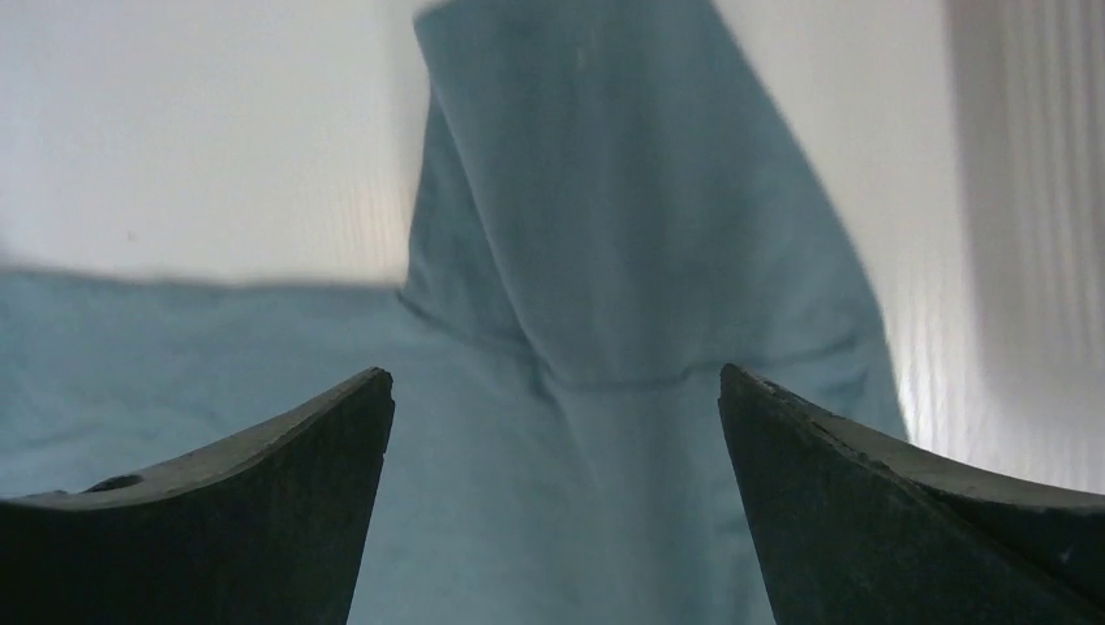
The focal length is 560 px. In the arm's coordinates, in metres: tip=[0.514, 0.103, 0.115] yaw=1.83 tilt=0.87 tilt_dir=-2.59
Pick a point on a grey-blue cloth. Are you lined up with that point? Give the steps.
Grey-blue cloth: at (635, 257)
Where the gripper would land if it went straight down: (629, 341)
Offset right in the picture ≈ 0.002 m
Offset up in the picture ≈ 0.036 m
Picture right, in the arm's axes = (cos(yaw), sin(yaw)) = (cos(1.83), sin(1.83)) = (-0.256, 0.967)
Picture up, in the arm's axes = (-sin(yaw), cos(yaw)) = (-0.967, -0.256)
Move = offset right × picture right + offset up × picture up = 0.002 × (-0.256, 0.967) + 0.036 × (-0.967, -0.256) = (-0.035, -0.007) m
New position = tip + move = (0.514, 0.103) + (-0.035, -0.007) = (0.479, 0.096) m
Distance to move = √((-0.035)² + (-0.007)²) = 0.036 m
Lined up (within 0.02 m)? 0.036 ≥ 0.02, so no
